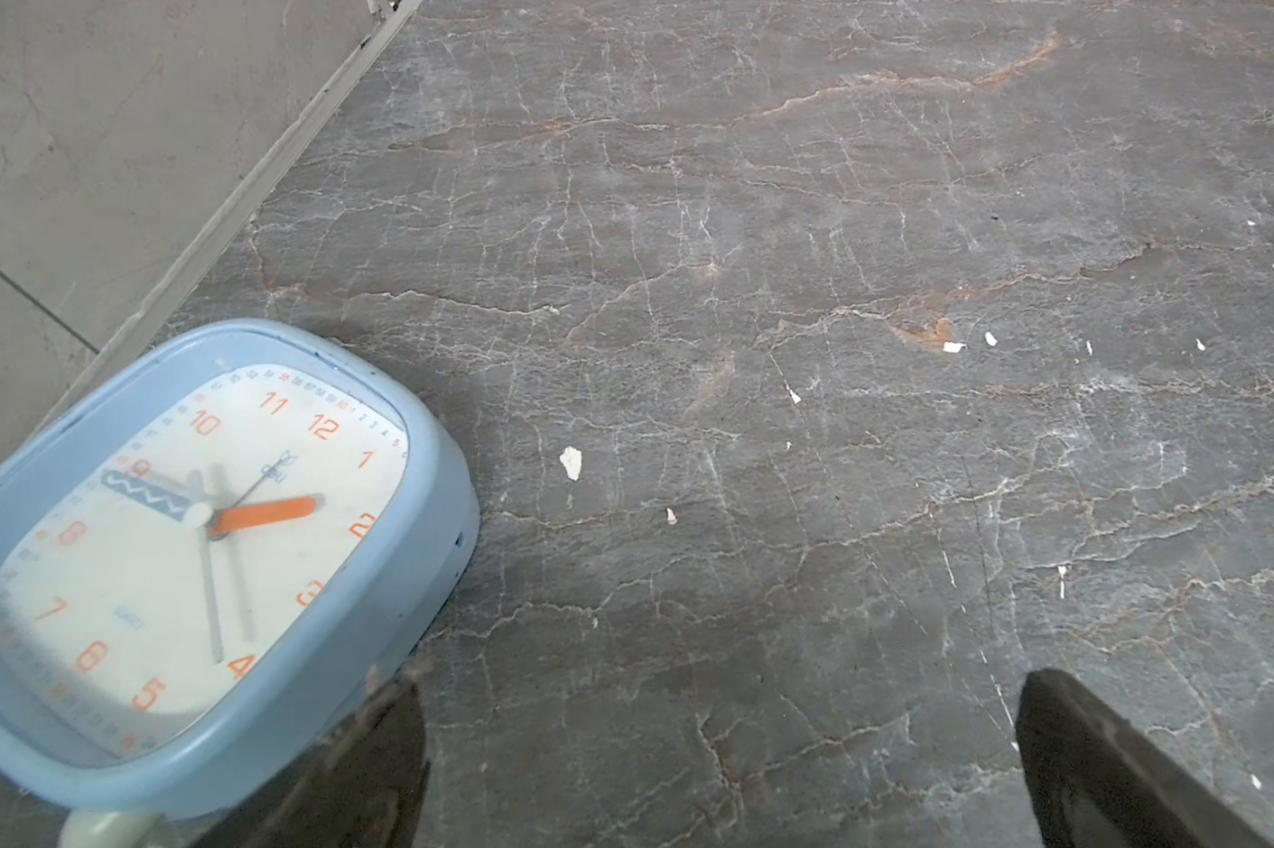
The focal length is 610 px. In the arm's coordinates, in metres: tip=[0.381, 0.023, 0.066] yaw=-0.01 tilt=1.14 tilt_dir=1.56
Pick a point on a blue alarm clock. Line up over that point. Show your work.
Blue alarm clock: pixel (200, 564)
Where the gripper would land: (723, 774)
Gap right in the picture ≈ -0.116 m
Gap up in the picture ≈ 0.034 m
Picture right, in the arm's axes = (cos(yaw), sin(yaw)) = (cos(-0.01), sin(-0.01)) = (1.000, -0.010)
Picture up, in the arm's axes = (-sin(yaw), cos(yaw)) = (0.010, 1.000)
Move = gap right * picture right + gap up * picture up = -0.116 * (1.000, -0.010) + 0.034 * (0.010, 1.000) = (-0.116, 0.035) m
Target = tip + move = (0.381, 0.023) + (-0.116, 0.035) = (0.265, 0.058) m
Length of the move = sqrt((-0.116)^2 + 0.035^2) = 0.121 m
Lined up before the move (within 0.02 m)? 0.121 >= 0.02, so no
